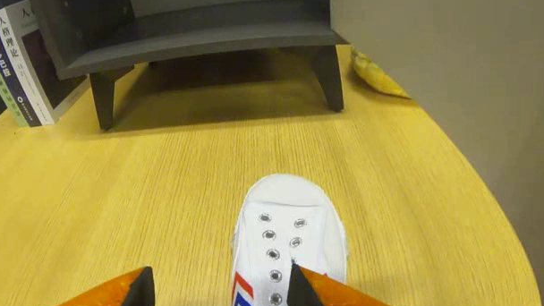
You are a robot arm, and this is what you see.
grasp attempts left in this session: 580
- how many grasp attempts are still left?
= there are 580 grasp attempts left.
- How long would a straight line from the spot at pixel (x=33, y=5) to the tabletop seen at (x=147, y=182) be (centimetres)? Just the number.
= 27.3
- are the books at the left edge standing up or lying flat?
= standing up
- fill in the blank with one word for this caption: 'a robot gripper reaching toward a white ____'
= shoe
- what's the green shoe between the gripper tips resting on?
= the shoe is white, and it's on a wooden surface
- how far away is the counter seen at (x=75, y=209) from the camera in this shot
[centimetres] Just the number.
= 26.1
